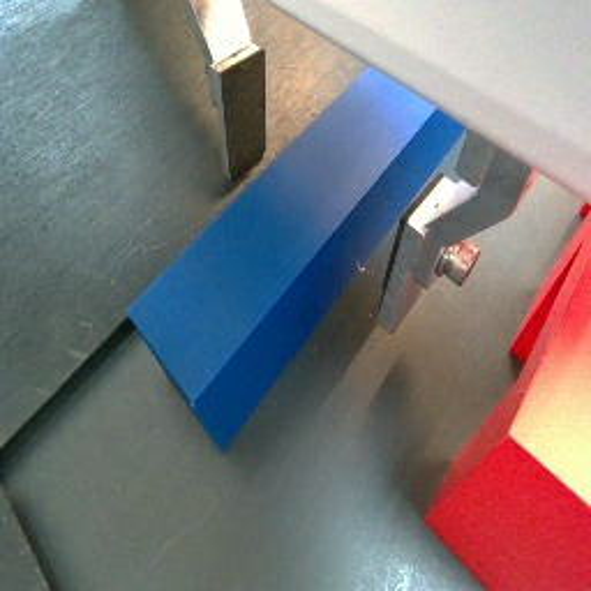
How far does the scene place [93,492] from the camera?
0.131 meters

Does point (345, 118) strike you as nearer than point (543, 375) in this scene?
No

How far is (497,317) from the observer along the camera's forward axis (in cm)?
15.0

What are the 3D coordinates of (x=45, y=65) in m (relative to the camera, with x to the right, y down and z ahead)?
(-0.095, -0.068, 0.140)

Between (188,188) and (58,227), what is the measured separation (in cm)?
5.3

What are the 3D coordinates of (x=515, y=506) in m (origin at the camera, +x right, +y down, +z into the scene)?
(0.048, 0.033, 0.075)

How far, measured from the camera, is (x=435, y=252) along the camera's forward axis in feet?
0.372

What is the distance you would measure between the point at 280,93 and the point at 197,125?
0.048 metres

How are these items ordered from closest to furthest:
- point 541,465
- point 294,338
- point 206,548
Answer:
point 541,465 → point 206,548 → point 294,338

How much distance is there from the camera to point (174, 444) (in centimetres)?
13.7

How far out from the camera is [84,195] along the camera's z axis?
0.146 m

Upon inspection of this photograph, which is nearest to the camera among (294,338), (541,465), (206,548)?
(541,465)

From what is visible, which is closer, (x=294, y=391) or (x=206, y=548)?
(x=206, y=548)

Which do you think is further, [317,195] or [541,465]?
[317,195]

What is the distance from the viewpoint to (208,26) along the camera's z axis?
14.4 centimetres

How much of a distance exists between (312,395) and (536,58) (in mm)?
107

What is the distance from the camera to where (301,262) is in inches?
4.84

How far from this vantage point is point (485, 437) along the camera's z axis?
0.285 ft

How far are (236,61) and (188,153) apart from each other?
38mm

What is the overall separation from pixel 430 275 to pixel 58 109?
149mm

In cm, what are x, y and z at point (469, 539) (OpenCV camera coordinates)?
(5.1, 5.1, 10.1)

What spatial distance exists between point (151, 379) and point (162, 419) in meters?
0.015

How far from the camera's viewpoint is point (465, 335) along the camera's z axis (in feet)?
0.484
